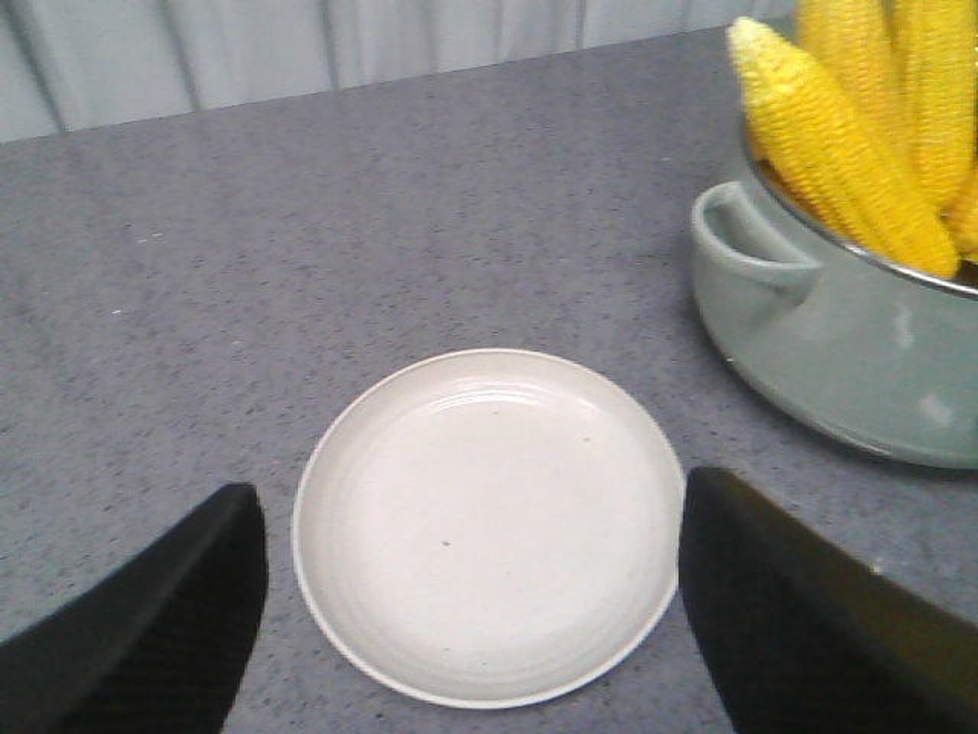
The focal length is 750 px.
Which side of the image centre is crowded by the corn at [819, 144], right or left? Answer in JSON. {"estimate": "right"}
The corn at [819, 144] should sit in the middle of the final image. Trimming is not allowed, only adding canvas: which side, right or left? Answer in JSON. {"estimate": "right"}
